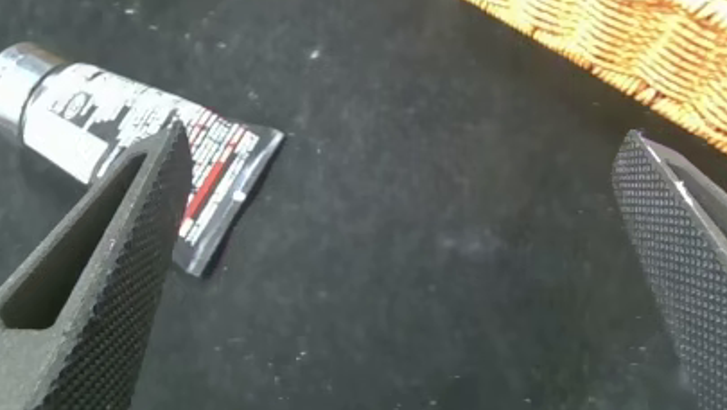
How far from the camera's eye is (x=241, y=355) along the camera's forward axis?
0.796 feet

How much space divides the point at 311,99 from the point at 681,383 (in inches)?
7.69

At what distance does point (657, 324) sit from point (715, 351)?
0.143 meters

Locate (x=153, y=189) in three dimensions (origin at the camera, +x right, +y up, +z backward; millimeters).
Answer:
(-39, 3, -108)

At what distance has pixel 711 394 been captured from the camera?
0.306 feet

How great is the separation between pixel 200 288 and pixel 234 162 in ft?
0.193

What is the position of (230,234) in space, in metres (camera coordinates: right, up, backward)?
(-0.060, -0.013, -0.264)

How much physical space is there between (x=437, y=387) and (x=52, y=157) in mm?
192

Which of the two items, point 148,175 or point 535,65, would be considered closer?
point 148,175

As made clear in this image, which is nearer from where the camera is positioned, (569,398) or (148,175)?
(148,175)

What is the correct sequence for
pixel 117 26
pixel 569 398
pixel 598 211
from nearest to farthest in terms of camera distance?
pixel 569 398
pixel 598 211
pixel 117 26

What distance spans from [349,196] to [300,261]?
0.036m

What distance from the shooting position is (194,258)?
0.258 m

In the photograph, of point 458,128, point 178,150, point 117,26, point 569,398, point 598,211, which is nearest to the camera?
point 178,150

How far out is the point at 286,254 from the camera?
0.840 feet

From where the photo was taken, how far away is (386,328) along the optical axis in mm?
238

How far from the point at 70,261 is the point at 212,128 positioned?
0.185 meters

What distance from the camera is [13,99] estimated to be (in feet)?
0.839

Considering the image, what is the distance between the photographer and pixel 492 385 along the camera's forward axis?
0.733ft

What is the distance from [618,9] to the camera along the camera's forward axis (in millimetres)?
227

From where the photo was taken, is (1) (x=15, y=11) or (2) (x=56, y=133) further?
(1) (x=15, y=11)

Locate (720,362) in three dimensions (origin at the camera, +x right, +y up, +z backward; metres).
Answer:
(0.055, -0.024, -0.091)

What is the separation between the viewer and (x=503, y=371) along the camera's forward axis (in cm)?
22.5
